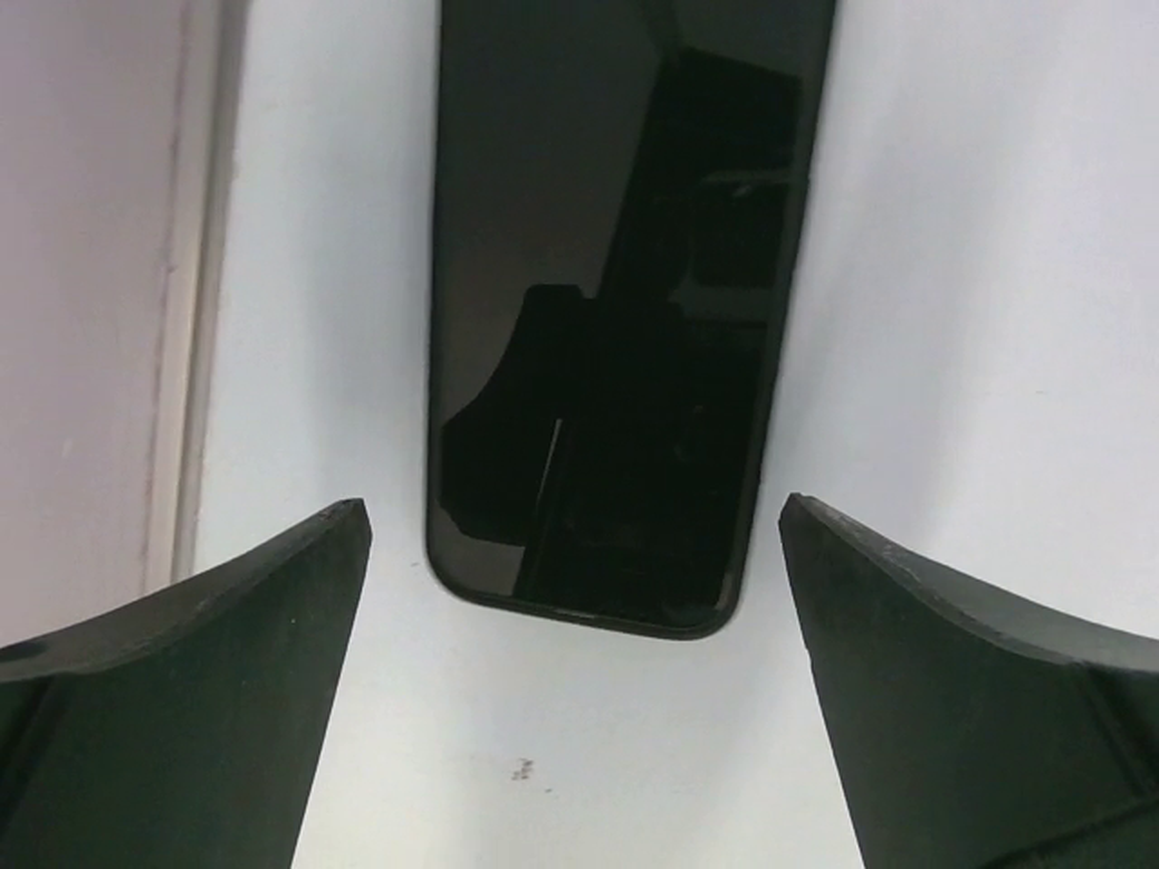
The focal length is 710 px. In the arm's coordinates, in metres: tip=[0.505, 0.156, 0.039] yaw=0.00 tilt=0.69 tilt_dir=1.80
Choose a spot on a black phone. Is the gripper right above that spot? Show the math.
Black phone: at (616, 272)
Going straight down, the gripper lands at: (589, 504)
Gap right in the image ≈ 0.007 m
Gap up in the image ≈ 0.052 m
Image right, in the arm's axes = (cos(yaw), sin(yaw)) = (cos(0.00), sin(0.00)) = (1.000, 0.000)
Image up, in the arm's axes = (-sin(yaw), cos(yaw)) = (0.000, 1.000)
Move = gap right × image right + gap up × image up = 0.007 × (1.000, 0.000) + 0.052 × (0.000, 1.000) = (0.007, 0.052) m
New position = tip + move = (0.505, 0.156) + (0.007, 0.052) = (0.512, 0.208) m
Length of the move = √(0.007² + 0.052²) = 0.052 m
Lined up (within 0.02 m)? 0.052 ≥ 0.02, so no
